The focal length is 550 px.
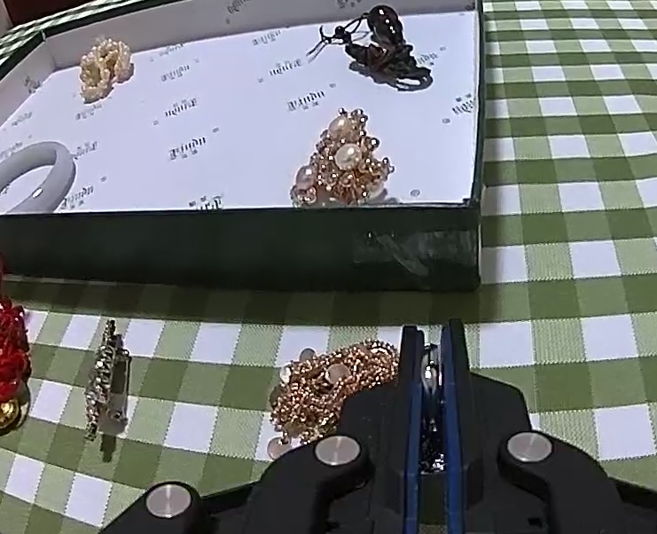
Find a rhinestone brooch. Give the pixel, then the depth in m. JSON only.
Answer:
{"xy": [107, 382], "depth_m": 0.152}

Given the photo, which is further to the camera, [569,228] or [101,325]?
[101,325]

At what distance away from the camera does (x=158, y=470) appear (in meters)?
0.14

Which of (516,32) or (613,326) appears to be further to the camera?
(516,32)

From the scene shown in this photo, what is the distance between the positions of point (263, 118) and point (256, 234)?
111 mm

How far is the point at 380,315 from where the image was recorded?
15.8 centimetres

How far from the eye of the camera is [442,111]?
0.715 ft

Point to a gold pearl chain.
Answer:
(327, 387)

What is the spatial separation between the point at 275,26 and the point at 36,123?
0.561 feet

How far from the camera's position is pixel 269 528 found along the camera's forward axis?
0.223 ft

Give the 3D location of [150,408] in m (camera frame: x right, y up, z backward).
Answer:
(-0.055, -0.043, -0.155)

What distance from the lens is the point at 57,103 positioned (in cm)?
32.7

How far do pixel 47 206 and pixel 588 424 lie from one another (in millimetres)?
238

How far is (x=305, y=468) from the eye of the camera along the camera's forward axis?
80 millimetres

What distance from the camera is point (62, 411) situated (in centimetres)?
16.1

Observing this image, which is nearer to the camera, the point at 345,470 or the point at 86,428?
the point at 345,470

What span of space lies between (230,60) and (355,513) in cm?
27.8

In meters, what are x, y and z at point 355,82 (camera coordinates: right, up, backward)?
(0.011, 0.088, -0.249)

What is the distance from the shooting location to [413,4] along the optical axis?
28.6 cm
